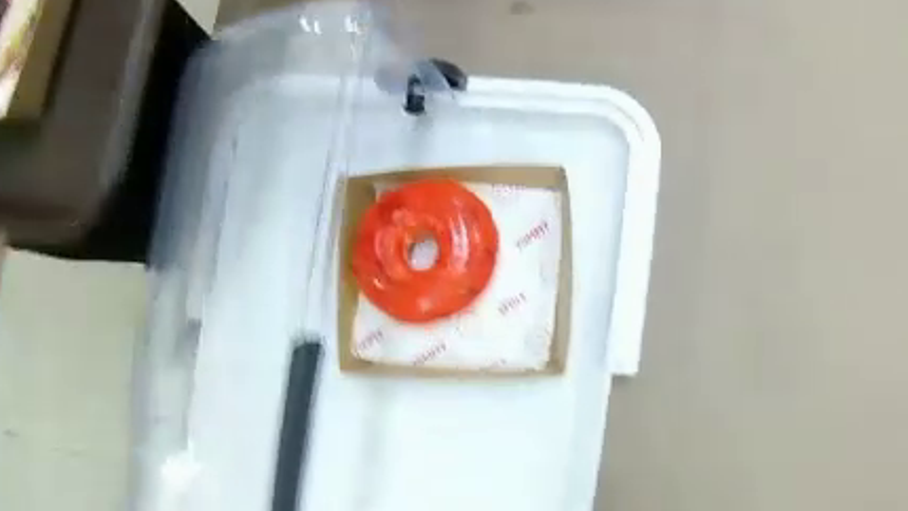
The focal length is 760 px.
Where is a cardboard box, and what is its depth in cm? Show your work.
Position in the image: (370, 188)
Opposite edges: (454, 167), (454, 376)
Size in pixels = 376 - 167 = 209 px
Physical size ≈ 13.1 cm
Depth = focal length × physical size / size in pixels = 760 × 13.1 / 209 = 47.6 cm
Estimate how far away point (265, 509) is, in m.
0.31
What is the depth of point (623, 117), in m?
0.46
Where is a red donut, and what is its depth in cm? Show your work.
Position in the image: (442, 212)
Opposite edges: (353, 251), (497, 251)
Size in pixels = 497 - 353 = 144 px
Physical size ≈ 8.9 cm
Depth = focal length × physical size / size in pixels = 760 × 8.9 / 144 = 47.0 cm
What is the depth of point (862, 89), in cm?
45.3
